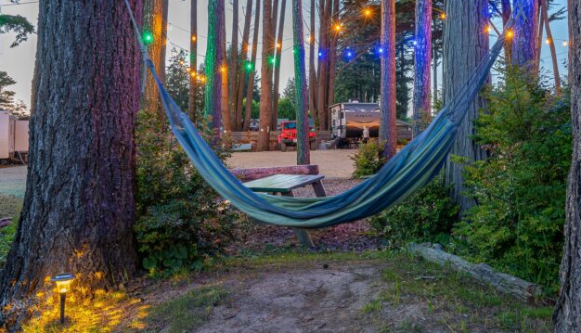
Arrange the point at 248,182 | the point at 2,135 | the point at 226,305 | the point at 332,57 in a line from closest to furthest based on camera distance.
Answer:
the point at 226,305 < the point at 248,182 < the point at 2,135 < the point at 332,57

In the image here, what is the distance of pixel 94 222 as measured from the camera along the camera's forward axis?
225cm

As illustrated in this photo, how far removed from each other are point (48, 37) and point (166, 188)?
978 mm

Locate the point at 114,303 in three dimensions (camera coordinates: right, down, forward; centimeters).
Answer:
(-83, 65, 216)

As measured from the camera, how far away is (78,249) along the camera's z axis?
2.21 meters

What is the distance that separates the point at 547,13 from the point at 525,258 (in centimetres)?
1497

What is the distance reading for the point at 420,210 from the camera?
3.08 m

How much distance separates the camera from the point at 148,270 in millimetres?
2462

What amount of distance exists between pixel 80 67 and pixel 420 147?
1.76 m

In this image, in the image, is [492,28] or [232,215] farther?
[492,28]

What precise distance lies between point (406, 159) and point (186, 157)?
128cm

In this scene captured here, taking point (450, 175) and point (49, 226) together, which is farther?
point (450, 175)

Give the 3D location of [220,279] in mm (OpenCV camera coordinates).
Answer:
(-371, 602, 2403)

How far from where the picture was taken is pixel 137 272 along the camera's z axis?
2440mm

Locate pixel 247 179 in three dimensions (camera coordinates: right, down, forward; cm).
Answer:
(-47, 14, 488)

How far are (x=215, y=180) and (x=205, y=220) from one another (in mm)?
380

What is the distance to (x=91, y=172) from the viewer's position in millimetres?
2238

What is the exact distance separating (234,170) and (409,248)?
2184 millimetres

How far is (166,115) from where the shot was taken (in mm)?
2571

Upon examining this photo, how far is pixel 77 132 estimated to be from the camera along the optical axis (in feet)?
7.27

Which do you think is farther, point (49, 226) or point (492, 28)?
point (492, 28)

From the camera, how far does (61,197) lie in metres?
2.19

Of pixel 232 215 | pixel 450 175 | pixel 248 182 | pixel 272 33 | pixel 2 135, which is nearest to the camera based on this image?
pixel 232 215
